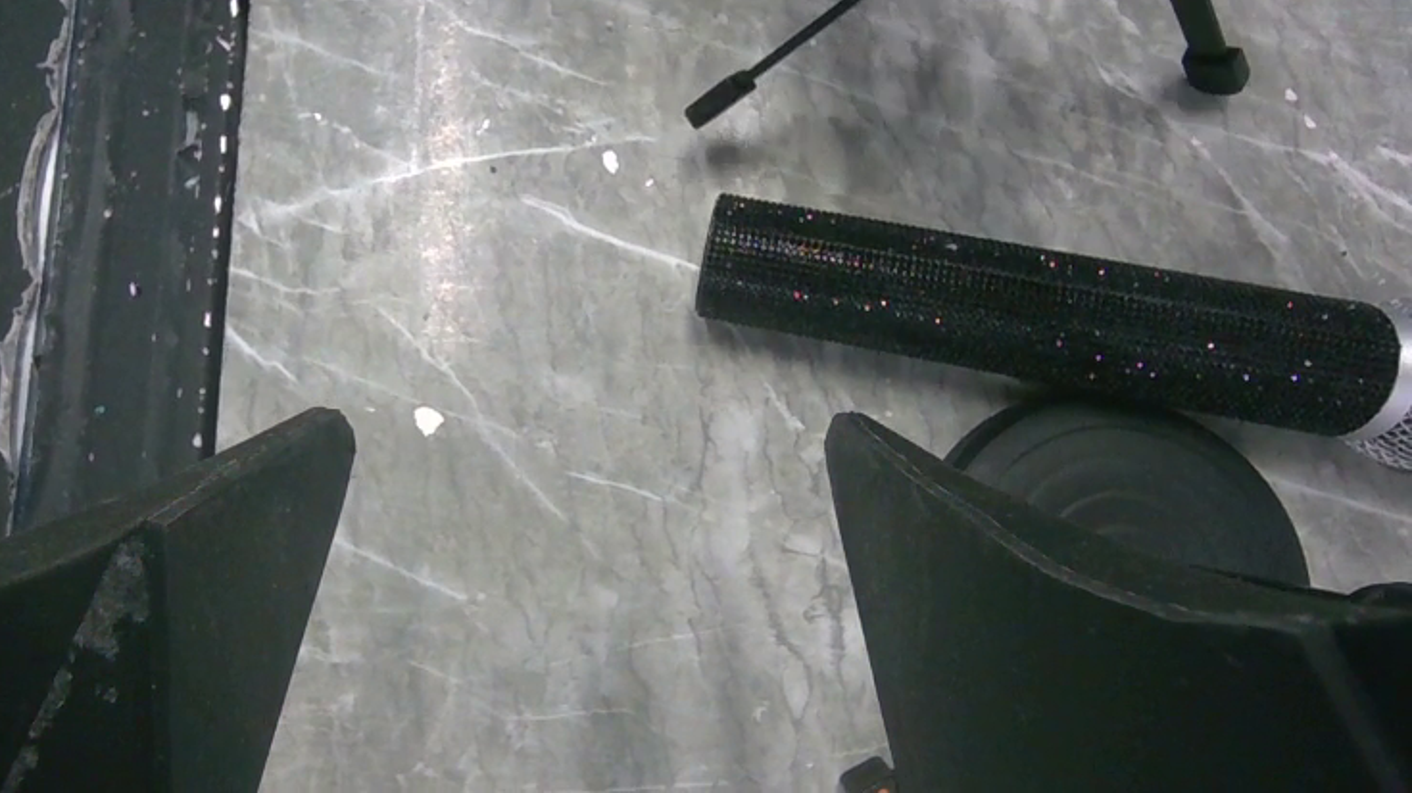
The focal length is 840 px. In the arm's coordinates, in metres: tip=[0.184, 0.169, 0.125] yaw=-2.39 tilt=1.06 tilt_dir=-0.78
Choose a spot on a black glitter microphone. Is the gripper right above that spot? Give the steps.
Black glitter microphone: pixel (1176, 340)
Where the gripper would land: (622, 458)
Error right in the picture: about 0.155 m
Error up in the picture: about 0.031 m
Picture right, in the arm's axes = (cos(yaw), sin(yaw)) = (cos(-2.39), sin(-2.39)) = (-0.731, -0.683)
Picture up, in the arm's axes = (-sin(yaw), cos(yaw)) = (0.683, -0.731)
Move = error right * picture right + error up * picture up = 0.155 * (-0.731, -0.683) + 0.031 * (0.683, -0.731) = (-0.092, -0.129) m
Goal = tip + move = (0.184, 0.169) + (-0.092, -0.129) = (0.092, 0.040) m
Length of the move = sqrt((-0.092)^2 + (-0.129)^2) = 0.158 m
Lined up (within 0.02 m)? 0.158 >= 0.02, so no
